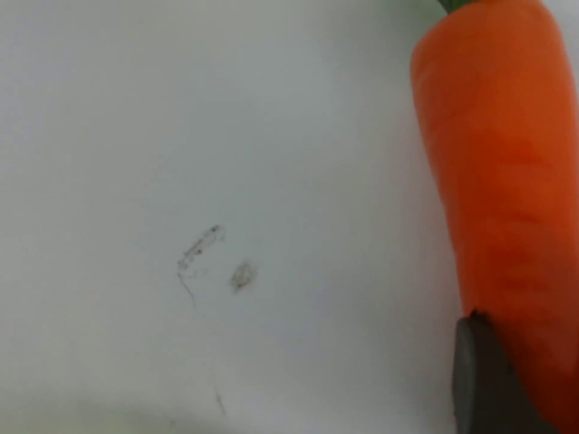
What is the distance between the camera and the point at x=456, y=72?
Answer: Somewhere near 11.0 centimeters.
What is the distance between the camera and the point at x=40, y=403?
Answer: Somewhere near 14.4 centimeters.
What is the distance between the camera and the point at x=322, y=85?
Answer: Somewhere near 17.4 centimeters.
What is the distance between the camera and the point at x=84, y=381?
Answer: Somewhere near 14.4 centimeters.
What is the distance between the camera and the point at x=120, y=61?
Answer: Somewhere near 18.9 centimeters.
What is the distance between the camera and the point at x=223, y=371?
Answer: Somewhere near 13.9 centimeters.
